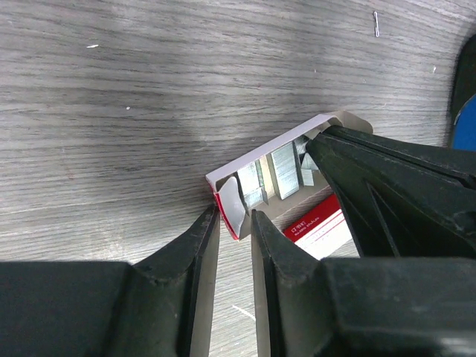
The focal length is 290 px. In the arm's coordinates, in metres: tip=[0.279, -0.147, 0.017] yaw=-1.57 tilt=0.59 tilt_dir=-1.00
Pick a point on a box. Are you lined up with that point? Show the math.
Box: pixel (273, 180)
Where the gripper would land: (233, 212)
Error right in the picture ≈ 0.028 m
Error up in the picture ≈ 0.008 m
Picture right, in the arm's axes = (cos(yaw), sin(yaw)) = (cos(-1.57), sin(-1.57)) = (0.001, -1.000)
Picture up, in the arm's axes = (-sin(yaw), cos(yaw)) = (1.000, 0.001)
Move = error right · picture right + error up · picture up = 0.028 · (0.001, -1.000) + 0.008 · (1.000, 0.001) = (0.008, -0.028) m
Goal = tip + move = (0.279, -0.147) + (0.008, -0.028) = (0.287, -0.175) m
Length of the move = √(0.008² + (-0.028)²) = 0.029 m
Lined up (within 0.02 m)? 0.029 ≥ 0.02, so no
